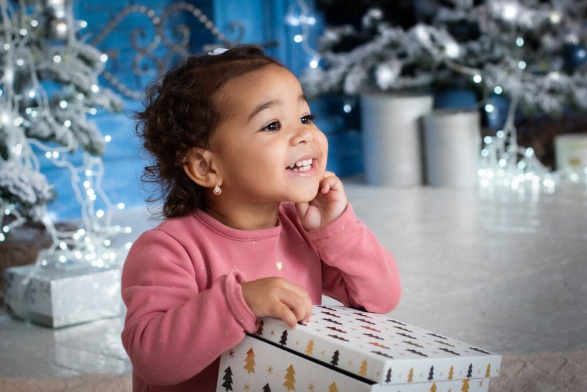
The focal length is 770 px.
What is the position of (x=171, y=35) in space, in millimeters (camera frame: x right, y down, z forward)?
(-555, -726, 3490)

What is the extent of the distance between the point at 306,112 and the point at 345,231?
0.17m

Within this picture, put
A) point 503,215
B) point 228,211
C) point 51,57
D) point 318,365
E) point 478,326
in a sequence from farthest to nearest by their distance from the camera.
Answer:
point 503,215 → point 51,57 → point 478,326 → point 228,211 → point 318,365

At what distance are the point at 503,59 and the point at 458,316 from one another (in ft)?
6.85

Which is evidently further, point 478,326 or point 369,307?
point 478,326

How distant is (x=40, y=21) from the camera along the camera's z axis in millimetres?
2125

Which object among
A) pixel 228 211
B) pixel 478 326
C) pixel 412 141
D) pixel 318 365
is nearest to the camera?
pixel 318 365

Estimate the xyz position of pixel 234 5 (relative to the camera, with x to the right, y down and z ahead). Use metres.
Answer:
(-0.27, -0.87, 3.50)

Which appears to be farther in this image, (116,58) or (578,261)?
(116,58)

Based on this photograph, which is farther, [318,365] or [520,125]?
[520,125]

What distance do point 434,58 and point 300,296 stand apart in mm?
2758

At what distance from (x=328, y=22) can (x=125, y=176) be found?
1482 millimetres

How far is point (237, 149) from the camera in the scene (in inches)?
38.5

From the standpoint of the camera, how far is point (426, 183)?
11.8 feet

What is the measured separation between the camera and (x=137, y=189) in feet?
10.4

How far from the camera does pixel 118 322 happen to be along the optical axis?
1.82 m

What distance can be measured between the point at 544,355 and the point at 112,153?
6.91 feet

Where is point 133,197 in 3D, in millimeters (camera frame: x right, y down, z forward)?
(-661, 6, 3176)

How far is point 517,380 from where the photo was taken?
1.36 meters

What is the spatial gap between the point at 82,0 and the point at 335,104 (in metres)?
1.41

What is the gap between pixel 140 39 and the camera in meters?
3.35

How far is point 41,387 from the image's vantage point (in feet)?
4.68

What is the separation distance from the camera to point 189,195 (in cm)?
104
